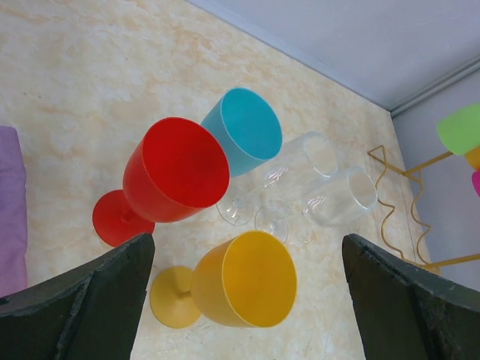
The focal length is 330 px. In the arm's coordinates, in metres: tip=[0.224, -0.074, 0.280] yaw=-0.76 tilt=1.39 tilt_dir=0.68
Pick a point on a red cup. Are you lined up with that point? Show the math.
Red cup: pixel (176, 175)
Going straight down, the gripper lands at: (108, 312)
Gap right in the image: about 0.017 m
Gap up in the image: about 0.121 m
Image right, in the arm's axes = (cos(yaw), sin(yaw)) = (cos(-0.76), sin(-0.76)) = (0.725, -0.689)
Image up, in the arm's axes = (-sin(yaw), cos(yaw)) = (0.689, 0.725)
Move = gap right * image right + gap up * image up = 0.017 * (0.725, -0.689) + 0.121 * (0.689, 0.725) = (0.096, 0.076) m
New position = tip + move = (0.224, -0.074) + (0.096, 0.076) = (0.320, 0.002) m
Length of the move = sqrt(0.096^2 + 0.076^2) = 0.122 m
Lined up (within 0.02 m)? 0.122 >= 0.02, so no
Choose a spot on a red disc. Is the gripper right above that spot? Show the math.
Red disc: pixel (117, 224)
Going straight down, the gripper lands at: (108, 312)
Gap right in the image: about -0.011 m (measured parallel to the ground, though from here the point appears right of the landing spot)
Gap up in the image: about 0.097 m
Image right, in the arm's axes = (cos(yaw), sin(yaw)) = (cos(-0.76), sin(-0.76)) = (0.725, -0.689)
Image up, in the arm's axes = (-sin(yaw), cos(yaw)) = (0.689, 0.725)
Move = gap right * image right + gap up * image up = -0.011 * (0.725, -0.689) + 0.097 * (0.689, 0.725) = (0.059, 0.078) m
New position = tip + move = (0.224, -0.074) + (0.059, 0.078) = (0.283, 0.004) m
Length of the move = sqrt(0.059^2 + 0.078^2) = 0.098 m
Lined up (within 0.02 m)? 0.098 >= 0.02, so no
